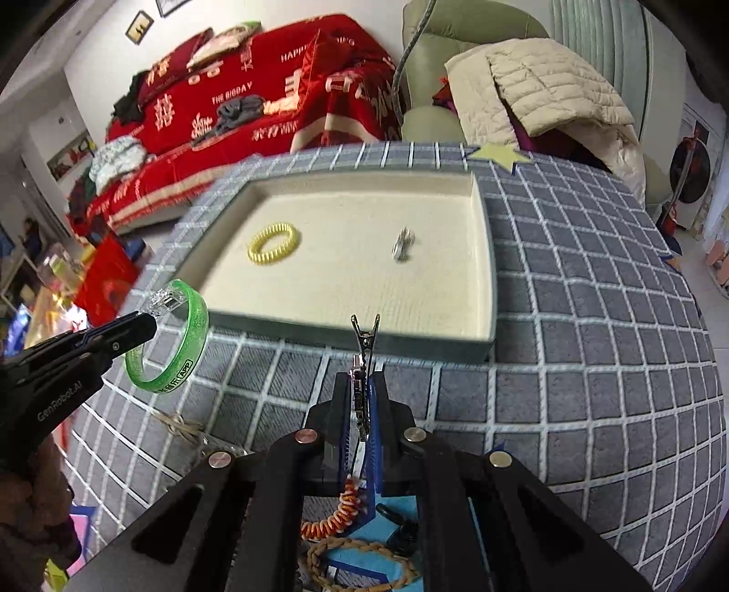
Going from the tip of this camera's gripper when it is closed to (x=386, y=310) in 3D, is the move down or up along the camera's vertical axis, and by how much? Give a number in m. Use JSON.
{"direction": "up", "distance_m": 0.037}

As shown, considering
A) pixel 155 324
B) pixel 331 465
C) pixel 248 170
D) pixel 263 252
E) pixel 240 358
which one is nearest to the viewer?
pixel 331 465

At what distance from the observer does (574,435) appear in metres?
0.131

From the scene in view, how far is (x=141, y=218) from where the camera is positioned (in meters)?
1.307

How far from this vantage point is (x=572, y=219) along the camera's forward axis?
0.244m

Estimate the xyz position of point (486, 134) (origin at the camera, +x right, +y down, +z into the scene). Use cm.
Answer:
(29.1, -39.8, 48.7)

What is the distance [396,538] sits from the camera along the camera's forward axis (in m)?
0.112

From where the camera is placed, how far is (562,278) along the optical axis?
202 millimetres

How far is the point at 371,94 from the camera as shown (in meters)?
0.741

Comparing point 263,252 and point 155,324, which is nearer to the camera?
point 155,324

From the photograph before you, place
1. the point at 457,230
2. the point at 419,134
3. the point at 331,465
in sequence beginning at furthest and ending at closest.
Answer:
1. the point at 419,134
2. the point at 457,230
3. the point at 331,465

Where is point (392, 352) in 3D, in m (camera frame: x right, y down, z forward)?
(0.024, 0.028, 0.187)

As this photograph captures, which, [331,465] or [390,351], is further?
[390,351]

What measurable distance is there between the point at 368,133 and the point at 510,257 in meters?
0.774

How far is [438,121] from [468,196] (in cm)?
48.3

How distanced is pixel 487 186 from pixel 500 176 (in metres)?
0.041

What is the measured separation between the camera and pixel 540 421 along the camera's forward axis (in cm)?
14.5

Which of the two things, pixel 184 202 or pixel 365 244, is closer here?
pixel 365 244

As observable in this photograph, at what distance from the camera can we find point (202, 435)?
17.7 cm

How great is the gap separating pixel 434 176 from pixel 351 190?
100 millimetres

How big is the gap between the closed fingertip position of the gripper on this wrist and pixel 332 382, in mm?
63

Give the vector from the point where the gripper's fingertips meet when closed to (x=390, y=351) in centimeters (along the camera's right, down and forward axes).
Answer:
(2.2, -0.9, 5.7)

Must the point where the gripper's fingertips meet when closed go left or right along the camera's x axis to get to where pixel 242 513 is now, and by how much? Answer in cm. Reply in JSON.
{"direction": "left", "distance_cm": 3.1}

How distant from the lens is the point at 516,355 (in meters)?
0.174

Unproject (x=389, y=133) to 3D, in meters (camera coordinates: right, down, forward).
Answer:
(0.119, -0.642, 0.860)

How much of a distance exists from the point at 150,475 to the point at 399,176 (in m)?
0.389

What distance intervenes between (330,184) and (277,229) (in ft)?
0.295
